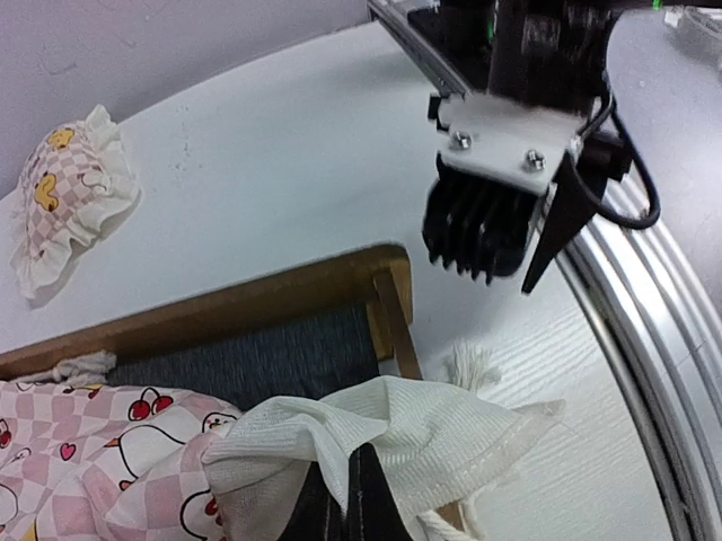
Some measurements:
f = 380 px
Input: I need to know: is point <522, 321> over 200 millimeters from the camera? Write 1 for yes and 0 for no.
Output: 1
Input: I need to know: is point <461, 32> over 150 millimeters from the camera? Write 1 for yes and 0 for no.
Output: 1
Input: I need to know: is point <565, 34> over 260 millimeters from the camera? Write 1 for yes and 0 for no.
Output: 0
Input: I need to know: is point <536, 105> over 330 millimeters from the camera? Write 1 for yes and 0 for no.
Output: 0
